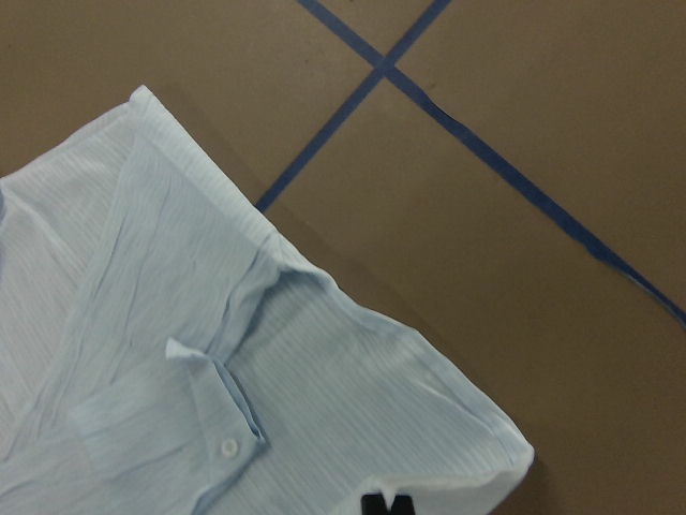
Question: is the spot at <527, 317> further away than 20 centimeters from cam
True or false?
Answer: True.

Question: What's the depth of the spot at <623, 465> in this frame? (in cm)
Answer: 28.1

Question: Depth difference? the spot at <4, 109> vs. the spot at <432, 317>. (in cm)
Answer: 14.8

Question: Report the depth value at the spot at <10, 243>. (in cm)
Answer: 44.9

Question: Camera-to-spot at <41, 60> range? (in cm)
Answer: 46.6

